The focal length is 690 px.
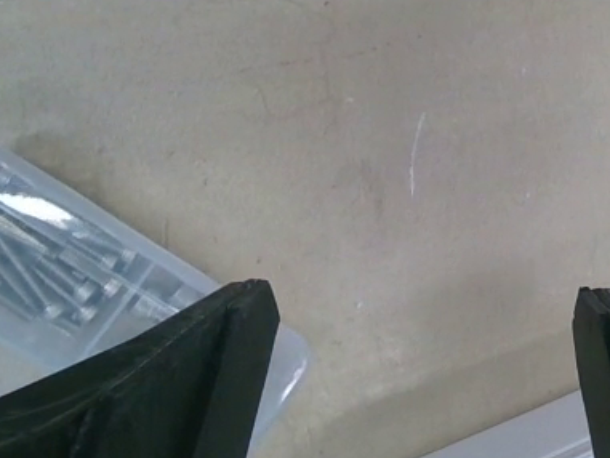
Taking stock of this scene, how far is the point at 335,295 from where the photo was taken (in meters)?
0.304

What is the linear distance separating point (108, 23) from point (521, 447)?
241 millimetres

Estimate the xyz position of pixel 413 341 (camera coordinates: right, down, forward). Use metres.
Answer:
(0.050, 0.051, 0.312)

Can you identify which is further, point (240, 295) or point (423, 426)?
point (423, 426)

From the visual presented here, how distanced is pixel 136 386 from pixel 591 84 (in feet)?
0.925

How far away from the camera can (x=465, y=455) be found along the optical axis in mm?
301

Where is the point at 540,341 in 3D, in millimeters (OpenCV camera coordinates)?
(113, 55, 321)

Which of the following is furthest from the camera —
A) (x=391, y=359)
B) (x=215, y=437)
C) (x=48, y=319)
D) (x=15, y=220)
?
(x=391, y=359)

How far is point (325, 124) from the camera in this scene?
0.968 feet

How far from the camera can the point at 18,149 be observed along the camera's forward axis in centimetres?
28.1

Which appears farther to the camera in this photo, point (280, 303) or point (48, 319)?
point (280, 303)

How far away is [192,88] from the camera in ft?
0.939

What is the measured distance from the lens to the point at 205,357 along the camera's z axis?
0.116m

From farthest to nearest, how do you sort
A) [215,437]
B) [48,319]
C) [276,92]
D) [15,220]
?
[276,92]
[48,319]
[15,220]
[215,437]

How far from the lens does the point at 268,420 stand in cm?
26.7

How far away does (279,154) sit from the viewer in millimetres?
294

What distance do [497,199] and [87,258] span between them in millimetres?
171

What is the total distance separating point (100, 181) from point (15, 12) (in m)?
0.068

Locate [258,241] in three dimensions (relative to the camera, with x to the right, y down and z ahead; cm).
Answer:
(-1.8, 0.5, 29.7)

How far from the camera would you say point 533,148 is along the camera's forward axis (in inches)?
12.21

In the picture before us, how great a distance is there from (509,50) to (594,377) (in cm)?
21.4

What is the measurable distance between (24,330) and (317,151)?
0.126 m

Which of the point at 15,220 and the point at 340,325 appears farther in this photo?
the point at 340,325
